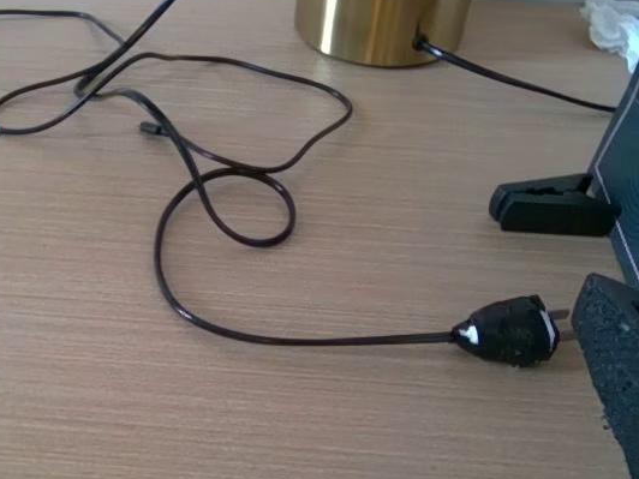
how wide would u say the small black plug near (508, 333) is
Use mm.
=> Roughly 29 mm.
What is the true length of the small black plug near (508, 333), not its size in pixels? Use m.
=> Roughly 0.044 m.
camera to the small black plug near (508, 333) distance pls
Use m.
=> Roughly 0.354 m.
